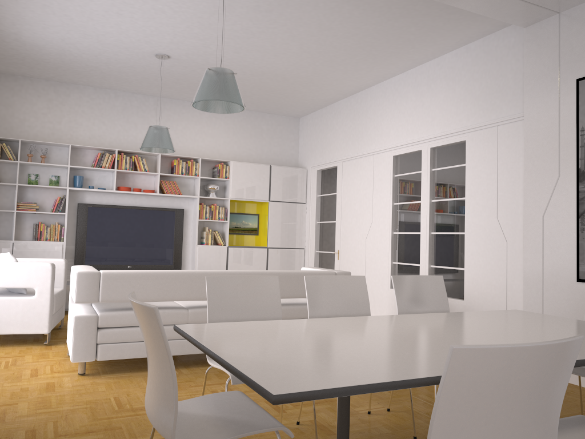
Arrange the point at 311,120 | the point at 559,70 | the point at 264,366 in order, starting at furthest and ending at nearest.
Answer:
the point at 311,120, the point at 559,70, the point at 264,366

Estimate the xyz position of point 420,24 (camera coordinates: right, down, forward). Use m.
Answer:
(1.37, -1.97, 5.41)

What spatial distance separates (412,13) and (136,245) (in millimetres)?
5458

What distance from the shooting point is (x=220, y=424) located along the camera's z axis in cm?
187

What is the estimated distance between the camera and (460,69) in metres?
6.00

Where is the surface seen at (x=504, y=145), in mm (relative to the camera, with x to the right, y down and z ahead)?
(2240, -671, 5360)

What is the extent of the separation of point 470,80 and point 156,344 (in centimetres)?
519

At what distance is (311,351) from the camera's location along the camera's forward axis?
78.5 inches

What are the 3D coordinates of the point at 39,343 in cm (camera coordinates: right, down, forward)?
(-262, 140, 524)

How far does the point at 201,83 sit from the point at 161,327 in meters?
2.88

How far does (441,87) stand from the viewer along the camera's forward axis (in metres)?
6.27

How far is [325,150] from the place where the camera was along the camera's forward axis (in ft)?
28.9

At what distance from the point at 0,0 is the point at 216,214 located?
4460 mm

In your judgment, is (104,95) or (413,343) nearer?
(413,343)

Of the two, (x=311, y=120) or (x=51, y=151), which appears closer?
(x=51, y=151)

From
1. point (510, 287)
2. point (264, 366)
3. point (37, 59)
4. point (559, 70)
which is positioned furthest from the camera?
point (37, 59)

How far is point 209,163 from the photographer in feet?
29.1

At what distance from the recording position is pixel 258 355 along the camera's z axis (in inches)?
74.6

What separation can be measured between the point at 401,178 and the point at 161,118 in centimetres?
423

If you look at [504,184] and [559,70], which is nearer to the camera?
[559,70]

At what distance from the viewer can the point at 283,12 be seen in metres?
5.24

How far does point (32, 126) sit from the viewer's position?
25.4 ft

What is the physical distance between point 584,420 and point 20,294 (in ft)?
17.0
